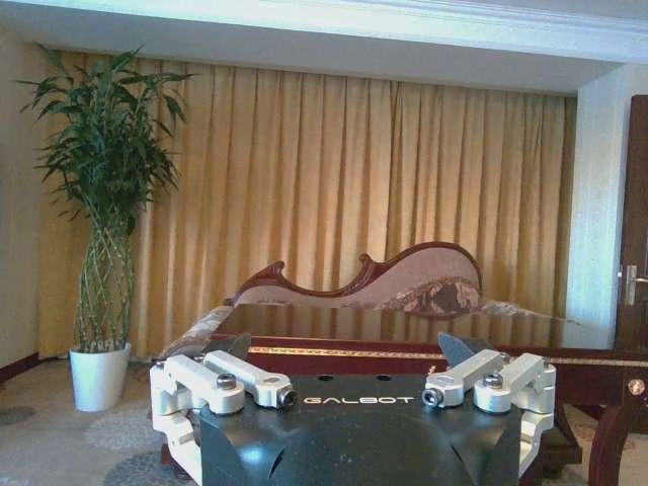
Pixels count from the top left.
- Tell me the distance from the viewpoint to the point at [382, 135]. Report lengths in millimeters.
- ~3173 mm
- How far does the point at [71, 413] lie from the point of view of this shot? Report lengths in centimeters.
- ~224.3 cm
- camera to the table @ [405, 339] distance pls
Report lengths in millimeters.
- ~1062 mm
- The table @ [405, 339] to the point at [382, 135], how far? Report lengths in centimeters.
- ~241.0 cm
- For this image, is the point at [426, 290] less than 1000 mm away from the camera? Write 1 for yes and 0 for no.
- 0
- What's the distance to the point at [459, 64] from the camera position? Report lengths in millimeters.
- ~2715 mm
